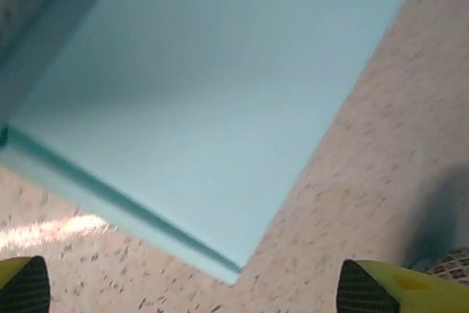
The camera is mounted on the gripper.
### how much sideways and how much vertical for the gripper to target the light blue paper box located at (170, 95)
Left 0.007 m / up 0.020 m

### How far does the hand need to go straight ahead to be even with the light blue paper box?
~0.050 m

